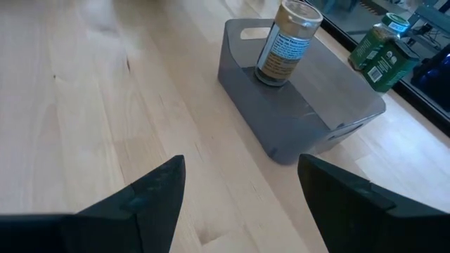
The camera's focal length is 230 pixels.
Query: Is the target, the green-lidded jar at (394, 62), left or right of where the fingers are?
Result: My answer: right.
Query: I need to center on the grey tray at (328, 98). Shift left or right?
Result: Easy: right.
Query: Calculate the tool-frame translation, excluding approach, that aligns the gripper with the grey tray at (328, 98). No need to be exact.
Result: Move 142 millimeters right and 24 millimeters down.
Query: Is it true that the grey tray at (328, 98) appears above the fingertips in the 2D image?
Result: Yes.
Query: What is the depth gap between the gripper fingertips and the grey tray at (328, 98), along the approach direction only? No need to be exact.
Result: Estimated 234 millimeters.
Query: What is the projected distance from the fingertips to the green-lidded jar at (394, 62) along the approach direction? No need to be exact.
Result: About 330 millimeters, forward only.
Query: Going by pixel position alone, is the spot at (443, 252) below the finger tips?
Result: Yes.
